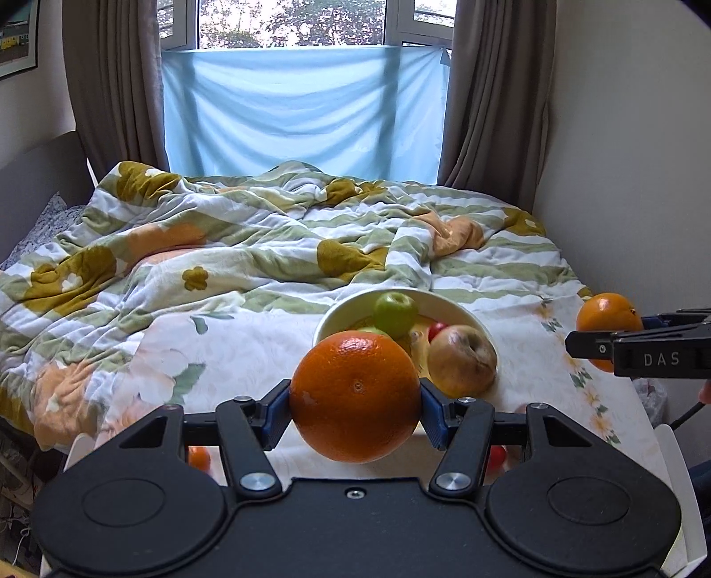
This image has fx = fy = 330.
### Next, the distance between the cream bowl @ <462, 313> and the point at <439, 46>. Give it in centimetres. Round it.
~135 cm

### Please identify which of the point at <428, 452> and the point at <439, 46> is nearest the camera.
The nearer one is the point at <428, 452>.

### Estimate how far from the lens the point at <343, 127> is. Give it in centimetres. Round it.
The camera is 131 cm from the point at <343, 127>.

